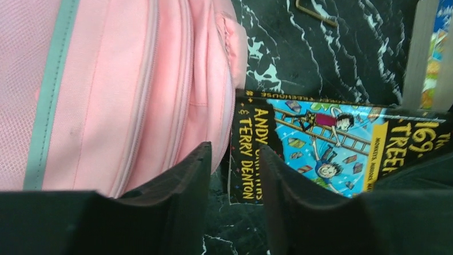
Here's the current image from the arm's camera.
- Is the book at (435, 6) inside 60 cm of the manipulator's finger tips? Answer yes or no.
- yes
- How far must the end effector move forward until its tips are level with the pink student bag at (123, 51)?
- 6.6 cm
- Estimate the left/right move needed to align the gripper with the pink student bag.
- 7.8 cm to the left
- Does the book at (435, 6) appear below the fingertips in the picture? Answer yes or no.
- no
